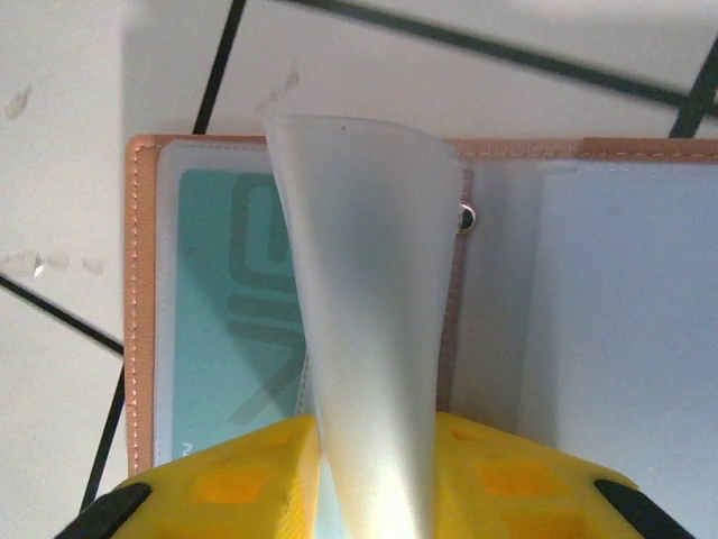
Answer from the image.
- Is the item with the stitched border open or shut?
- Open
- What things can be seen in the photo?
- An open card holder with clear sleeves, a teal card, yellow gripper fingers and a tiled surface
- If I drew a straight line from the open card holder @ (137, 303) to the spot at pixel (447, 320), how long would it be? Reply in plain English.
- A straight line from the open card holder @ (137, 303) to the spot at pixel (447, 320) would be 3.1 inches long.
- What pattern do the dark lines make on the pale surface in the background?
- They cross the surface like the grout lines between tiles.
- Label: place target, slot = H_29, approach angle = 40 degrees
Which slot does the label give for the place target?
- The label gives the slot as H_29.
